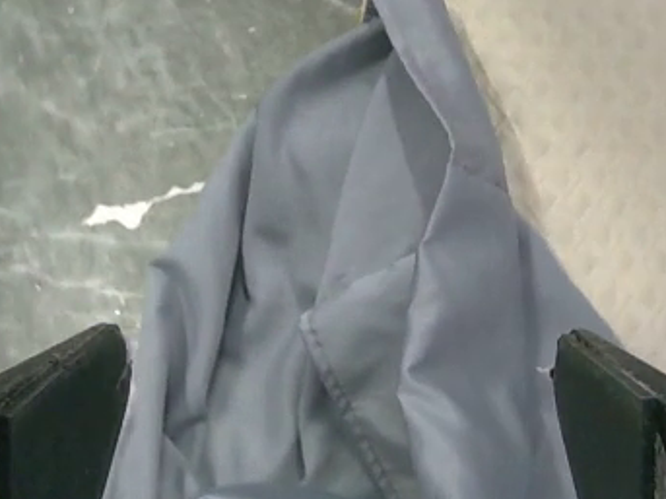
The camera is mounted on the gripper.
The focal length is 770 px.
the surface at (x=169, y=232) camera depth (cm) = 42.9
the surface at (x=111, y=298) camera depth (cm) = 42.0
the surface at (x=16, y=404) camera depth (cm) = 10.8
